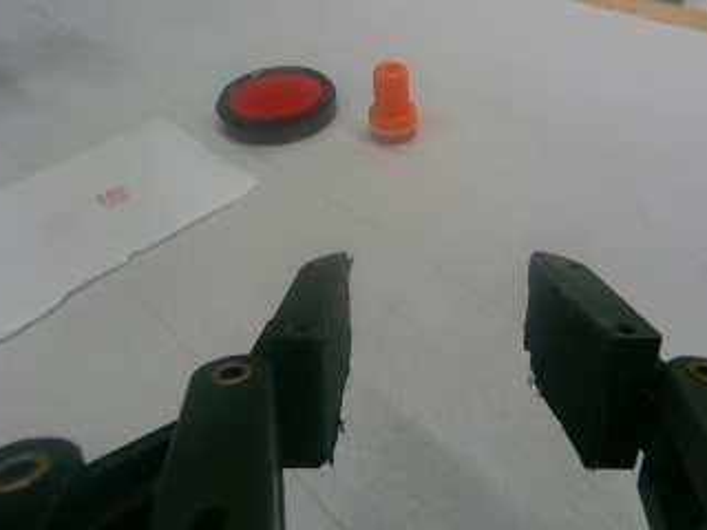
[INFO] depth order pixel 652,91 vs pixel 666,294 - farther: Pixel 652,91
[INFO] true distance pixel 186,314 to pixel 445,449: 11.2 cm
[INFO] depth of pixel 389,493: 14.0 cm
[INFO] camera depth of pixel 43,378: 18.2 cm
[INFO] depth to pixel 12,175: 27.7 cm
